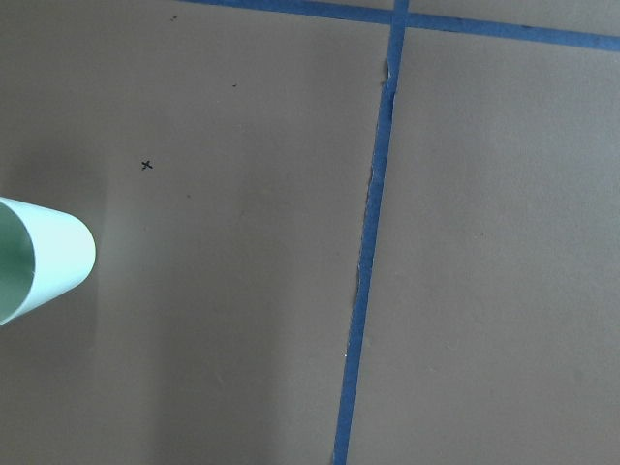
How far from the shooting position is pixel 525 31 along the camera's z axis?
312 millimetres

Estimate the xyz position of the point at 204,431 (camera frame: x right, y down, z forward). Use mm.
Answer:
(-78, 146, 327)

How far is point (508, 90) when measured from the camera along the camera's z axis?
0.31 metres

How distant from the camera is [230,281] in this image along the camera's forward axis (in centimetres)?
32.3

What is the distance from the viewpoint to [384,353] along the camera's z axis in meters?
0.32

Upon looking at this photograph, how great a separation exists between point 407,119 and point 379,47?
54mm

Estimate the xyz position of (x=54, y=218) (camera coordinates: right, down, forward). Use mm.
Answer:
(-163, -8, 284)

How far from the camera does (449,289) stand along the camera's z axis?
31.9cm

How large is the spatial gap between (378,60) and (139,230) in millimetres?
209

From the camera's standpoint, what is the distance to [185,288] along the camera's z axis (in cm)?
32.4

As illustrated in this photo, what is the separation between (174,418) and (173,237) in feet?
0.43

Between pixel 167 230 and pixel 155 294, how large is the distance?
0.157 feet

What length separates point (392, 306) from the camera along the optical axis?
1.052 feet

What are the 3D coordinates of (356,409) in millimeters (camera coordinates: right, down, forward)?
(33, 129, 323)

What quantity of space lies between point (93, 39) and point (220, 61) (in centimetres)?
9.3

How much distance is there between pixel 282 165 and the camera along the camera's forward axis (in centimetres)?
32.0

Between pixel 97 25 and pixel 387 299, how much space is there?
287 mm

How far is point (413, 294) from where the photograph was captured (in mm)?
320
